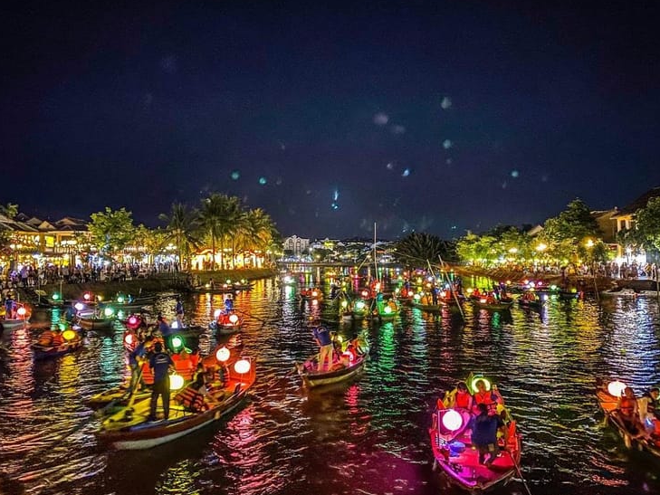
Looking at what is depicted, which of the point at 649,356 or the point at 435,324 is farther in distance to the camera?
the point at 435,324

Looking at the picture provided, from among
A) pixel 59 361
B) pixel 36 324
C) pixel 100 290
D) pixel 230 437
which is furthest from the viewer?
pixel 100 290

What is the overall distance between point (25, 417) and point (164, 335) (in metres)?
5.63

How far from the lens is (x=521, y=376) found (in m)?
22.1

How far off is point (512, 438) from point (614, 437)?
4901 mm

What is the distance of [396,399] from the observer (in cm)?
1842

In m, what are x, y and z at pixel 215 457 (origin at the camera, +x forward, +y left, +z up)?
(13.02, 3.00, -5.52)

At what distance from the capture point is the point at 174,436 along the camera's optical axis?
13.2m

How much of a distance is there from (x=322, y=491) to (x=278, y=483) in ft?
3.66

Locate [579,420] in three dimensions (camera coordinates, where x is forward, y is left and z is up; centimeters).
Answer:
(1608, -784, -545)

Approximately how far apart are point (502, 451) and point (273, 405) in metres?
8.48

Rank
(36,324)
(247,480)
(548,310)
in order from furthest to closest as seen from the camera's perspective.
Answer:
(548,310)
(36,324)
(247,480)

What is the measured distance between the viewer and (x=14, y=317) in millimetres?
33409

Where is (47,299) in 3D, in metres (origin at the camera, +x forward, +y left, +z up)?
(47.86, 27.64, -5.16)

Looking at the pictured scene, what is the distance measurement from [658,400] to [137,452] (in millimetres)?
13323

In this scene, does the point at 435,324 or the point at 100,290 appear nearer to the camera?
the point at 435,324

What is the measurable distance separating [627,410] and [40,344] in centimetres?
2520

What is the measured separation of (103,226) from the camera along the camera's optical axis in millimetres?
72315

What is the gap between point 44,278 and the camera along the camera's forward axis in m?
54.4

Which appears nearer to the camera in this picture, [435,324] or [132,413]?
[132,413]

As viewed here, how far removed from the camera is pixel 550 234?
81145 mm

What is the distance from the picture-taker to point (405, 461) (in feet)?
42.7

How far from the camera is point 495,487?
10.5 meters
